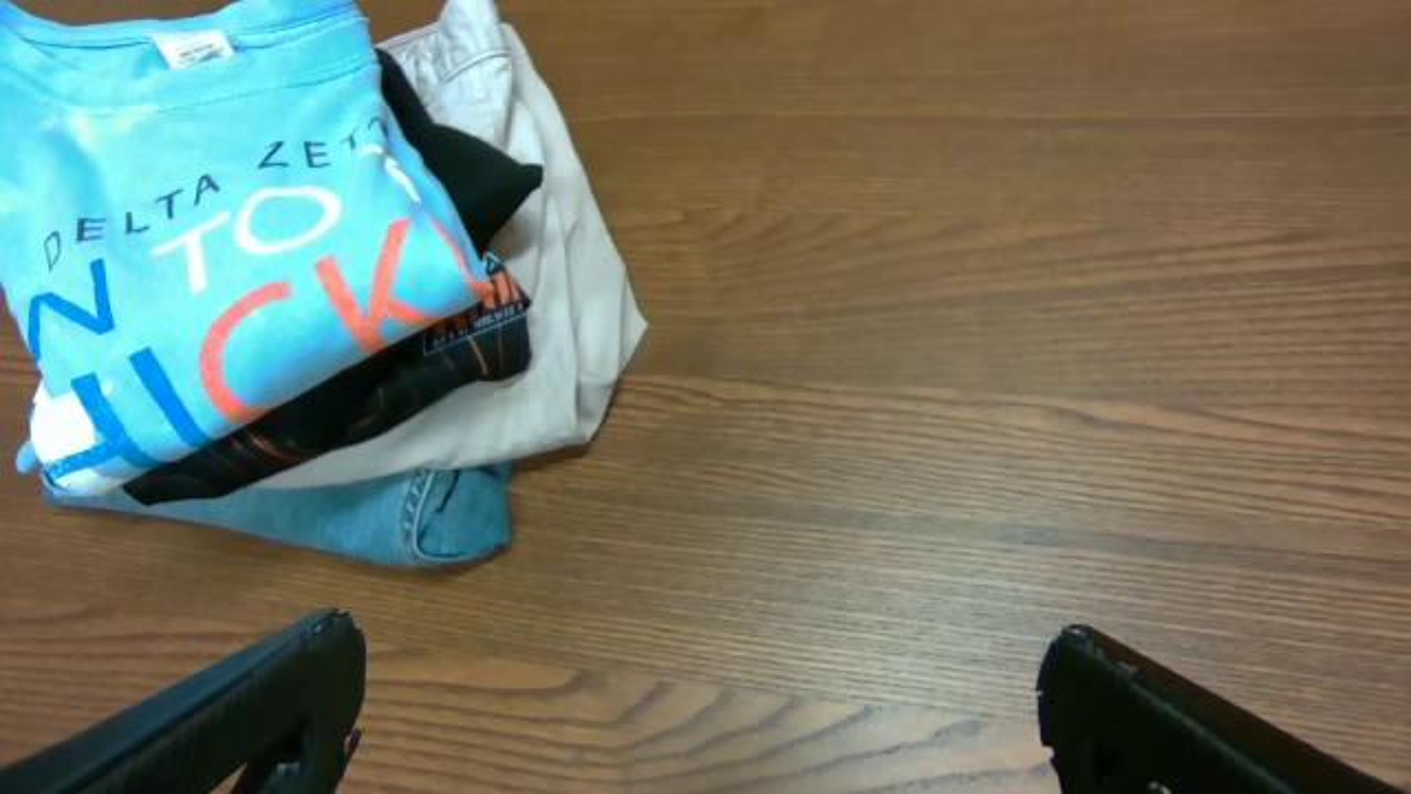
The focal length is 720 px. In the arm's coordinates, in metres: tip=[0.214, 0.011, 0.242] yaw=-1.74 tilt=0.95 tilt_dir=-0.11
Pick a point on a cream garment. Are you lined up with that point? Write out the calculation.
Cream garment: pixel (532, 415)
Going straight down, the gripper lands at: (749, 742)
Error right in the picture ≈ -0.105 m
Error up in the picture ≈ 0.144 m
Picture right, in the arm's axes = (cos(yaw), sin(yaw)) = (cos(-1.74), sin(-1.74)) = (-0.168, -0.986)
Picture up, in the arm's axes = (-sin(yaw), cos(yaw)) = (0.986, -0.168)
Move = error right × picture right + error up × picture up = -0.105 × (-0.168, -0.986) + 0.144 × (0.986, -0.168) = (0.160, 0.079) m
Target = tip + move = (0.214, 0.011) + (0.160, 0.079) = (0.374, 0.090) m
Distance to move = √(0.160² + 0.079²) = 0.178 m
Lined up (within 0.02 m)? 0.178 ≥ 0.02, so no
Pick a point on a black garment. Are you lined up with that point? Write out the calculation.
Black garment: pixel (472, 349)
Going straight down, the gripper lands at: (749, 742)
Error right in the picture ≈ -0.122 m
Error up in the picture ≈ 0.159 m
Picture right, in the arm's axes = (cos(yaw), sin(yaw)) = (cos(-1.74), sin(-1.74)) = (-0.168, -0.986)
Picture up, in the arm's axes = (-sin(yaw), cos(yaw)) = (0.986, -0.168)
Move = error right × picture right + error up × picture up = -0.122 × (-0.168, -0.986) + 0.159 × (0.986, -0.168) = (0.177, 0.094) m
Target = tip + move = (0.214, 0.011) + (0.177, 0.094) = (0.391, 0.105) m
Distance to move = √(0.177² + 0.094²) = 0.200 m
Lined up (within 0.02 m)? 0.200 ≥ 0.02, so no
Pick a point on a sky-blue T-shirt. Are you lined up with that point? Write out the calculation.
Sky-blue T-shirt: pixel (237, 245)
Going straight down, the gripper lands at: (749, 742)
Error right in the picture ≈ -0.178 m
Error up in the picture ≈ 0.152 m
Picture right, in the arm's axes = (cos(yaw), sin(yaw)) = (cos(-1.74), sin(-1.74)) = (-0.168, -0.986)
Picture up, in the arm's axes = (-sin(yaw), cos(yaw)) = (0.986, -0.168)
Move = error right × picture right + error up × picture up = -0.178 × (-0.168, -0.986) + 0.152 × (0.986, -0.168) = (0.180, 0.150) m
Target = tip + move = (0.214, 0.011) + (0.180, 0.150) = (0.394, 0.161) m
Distance to move = √(0.180² + 0.150²) = 0.234 m
Lined up (within 0.02 m)? 0.234 ≥ 0.02, so no
